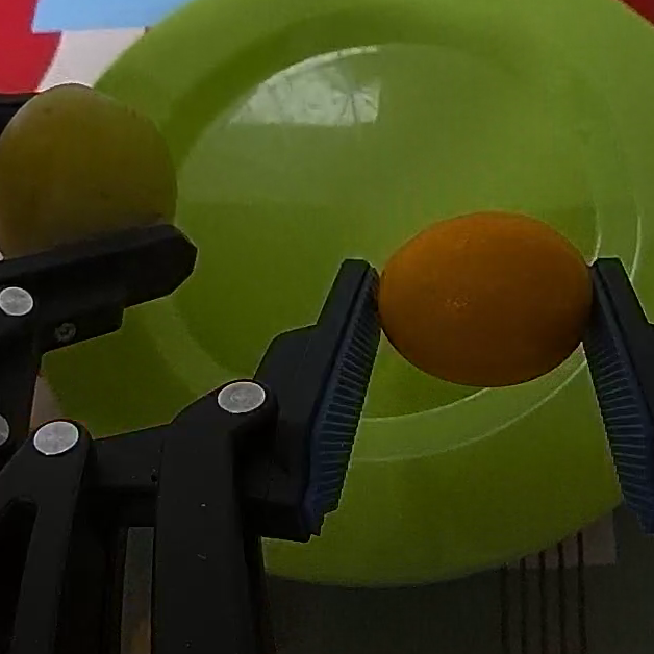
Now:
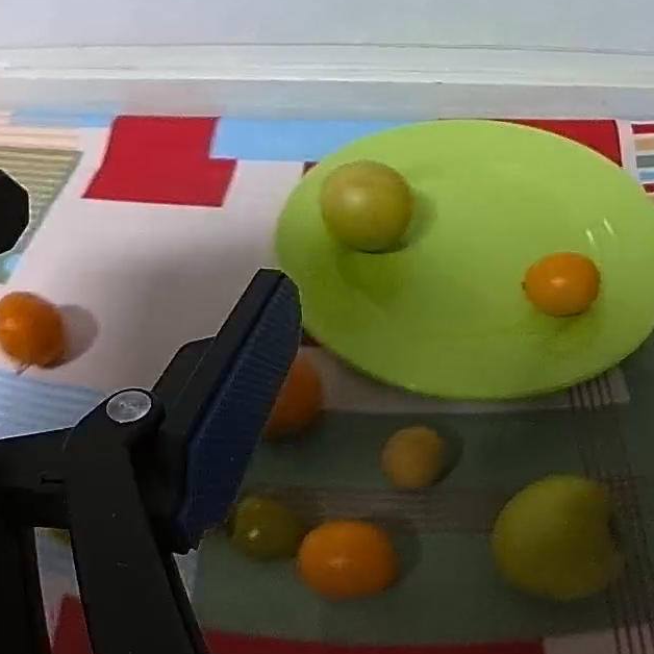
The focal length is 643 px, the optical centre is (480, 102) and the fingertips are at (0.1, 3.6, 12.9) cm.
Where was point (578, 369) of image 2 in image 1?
[535, 510]
